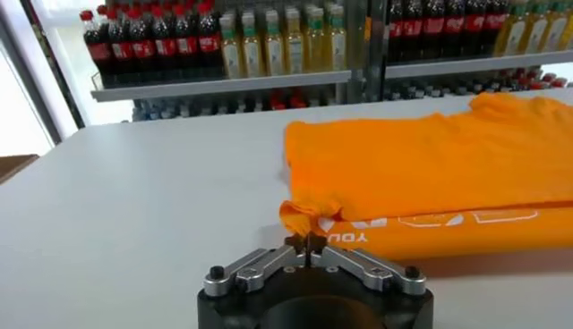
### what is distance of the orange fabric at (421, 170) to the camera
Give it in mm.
341 mm

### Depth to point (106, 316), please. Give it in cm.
22 cm

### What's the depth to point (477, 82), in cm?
126 cm

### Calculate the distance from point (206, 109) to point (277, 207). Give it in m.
0.99 m

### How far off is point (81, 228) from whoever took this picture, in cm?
30 cm

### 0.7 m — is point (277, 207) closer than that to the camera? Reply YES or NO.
YES

